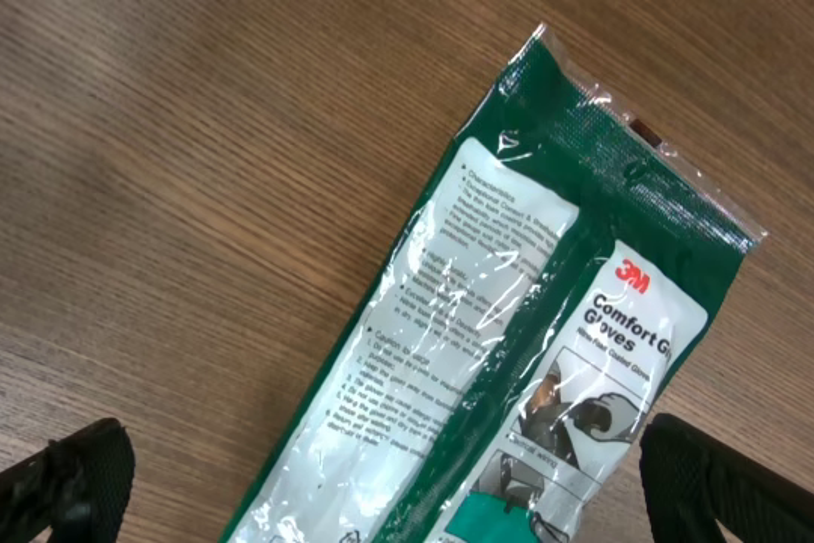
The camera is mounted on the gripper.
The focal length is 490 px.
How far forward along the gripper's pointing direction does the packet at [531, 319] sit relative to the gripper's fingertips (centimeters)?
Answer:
8.9 cm
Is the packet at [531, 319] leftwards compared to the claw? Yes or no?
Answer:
No
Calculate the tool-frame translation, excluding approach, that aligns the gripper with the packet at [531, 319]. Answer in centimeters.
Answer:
Right: 5.5 cm; down: 2.5 cm
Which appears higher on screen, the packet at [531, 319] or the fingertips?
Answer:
The packet at [531, 319]
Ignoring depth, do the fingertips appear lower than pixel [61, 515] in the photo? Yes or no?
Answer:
No
